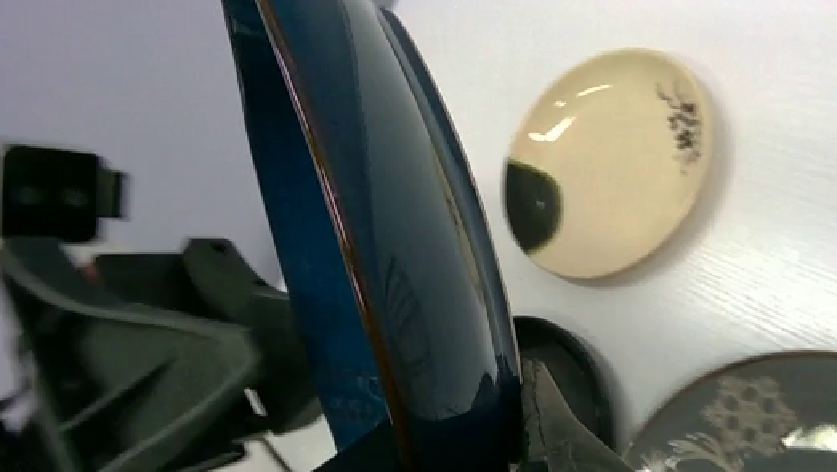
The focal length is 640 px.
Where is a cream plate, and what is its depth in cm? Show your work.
Location: (608, 162)
Opposite edges: (523, 249), (693, 78)
Size in pixels = √((693 − 523)² + (249 − 78)²) = 241 px
True size ≈ 15.0 cm
Depth = focal length × true size / size in pixels = 640 × 15.0 / 241 = 39.8 cm
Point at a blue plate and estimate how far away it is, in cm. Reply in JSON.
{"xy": [376, 219], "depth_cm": 9.7}
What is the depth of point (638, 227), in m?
0.386
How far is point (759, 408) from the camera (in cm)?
31.0
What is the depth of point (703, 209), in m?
0.365
